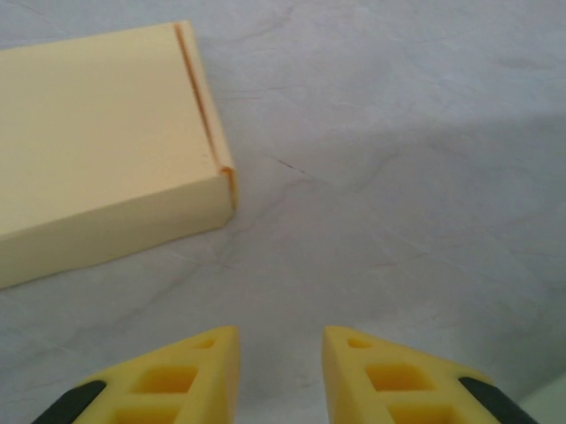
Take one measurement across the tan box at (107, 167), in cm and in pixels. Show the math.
Real span ≈ 11.3 cm
Edge pixels: (85, 38), (122, 256)
Span in the image = √((122 - 85)² + (256 - 38)²) = 221 px
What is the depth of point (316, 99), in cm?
22.4
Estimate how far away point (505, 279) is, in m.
0.180
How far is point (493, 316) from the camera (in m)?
0.172
